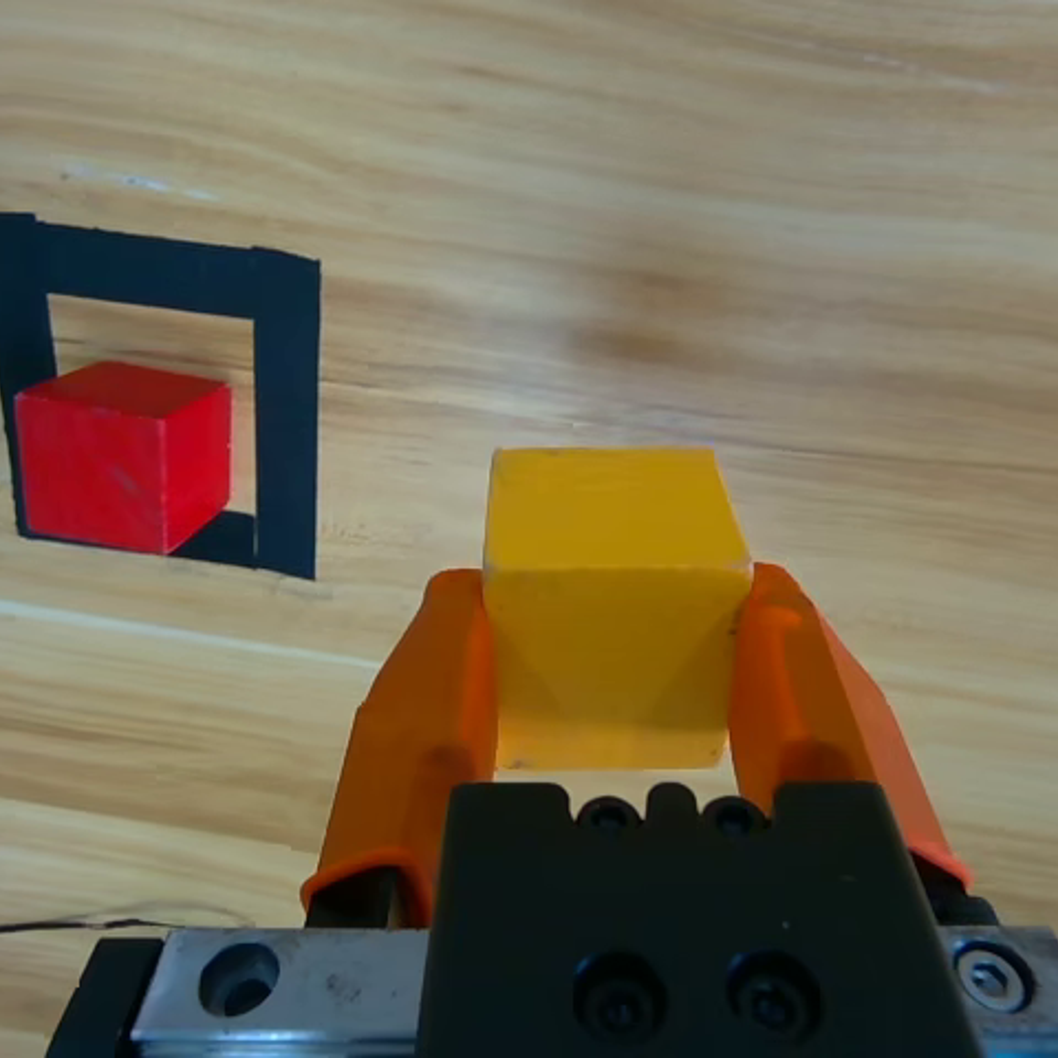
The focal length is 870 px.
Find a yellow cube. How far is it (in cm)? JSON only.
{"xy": [620, 571], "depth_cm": 12.7}
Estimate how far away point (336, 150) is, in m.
0.229
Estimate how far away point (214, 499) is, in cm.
26.5
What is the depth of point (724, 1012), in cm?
6.3
